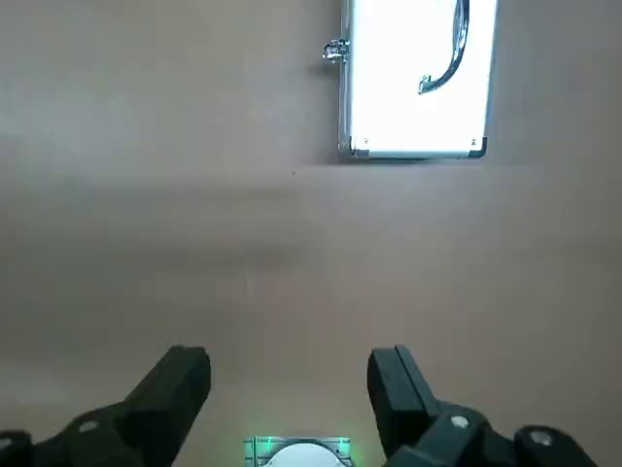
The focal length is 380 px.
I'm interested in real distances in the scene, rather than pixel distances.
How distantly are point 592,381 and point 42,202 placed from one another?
97.8cm

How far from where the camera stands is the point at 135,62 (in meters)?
0.539

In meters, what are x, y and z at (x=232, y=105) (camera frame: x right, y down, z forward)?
(-0.120, -0.195, 0.554)

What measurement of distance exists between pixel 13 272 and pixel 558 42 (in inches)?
35.95

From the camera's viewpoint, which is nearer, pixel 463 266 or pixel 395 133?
pixel 395 133

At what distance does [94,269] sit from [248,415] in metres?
0.366

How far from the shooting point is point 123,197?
58.3 cm

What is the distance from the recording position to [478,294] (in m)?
0.625

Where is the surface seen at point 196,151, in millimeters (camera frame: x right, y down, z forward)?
(-178, -131, 569)

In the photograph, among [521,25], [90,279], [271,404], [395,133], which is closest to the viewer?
[395,133]

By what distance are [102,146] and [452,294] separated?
60.1 cm

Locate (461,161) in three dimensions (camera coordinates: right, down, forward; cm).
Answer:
(22.6, -11.6, 57.6)

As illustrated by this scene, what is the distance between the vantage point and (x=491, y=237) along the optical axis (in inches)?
23.74

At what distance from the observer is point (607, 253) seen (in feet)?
2.003

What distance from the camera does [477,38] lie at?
0.421m

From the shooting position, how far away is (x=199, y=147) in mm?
568

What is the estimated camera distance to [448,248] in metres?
0.606

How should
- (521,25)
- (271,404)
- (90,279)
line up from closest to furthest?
(521,25)
(90,279)
(271,404)

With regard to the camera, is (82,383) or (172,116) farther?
(82,383)

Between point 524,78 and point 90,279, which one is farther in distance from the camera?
point 90,279

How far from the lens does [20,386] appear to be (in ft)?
2.151

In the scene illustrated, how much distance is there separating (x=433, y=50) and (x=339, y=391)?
55.1 centimetres

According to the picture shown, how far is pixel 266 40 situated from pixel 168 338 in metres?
0.498
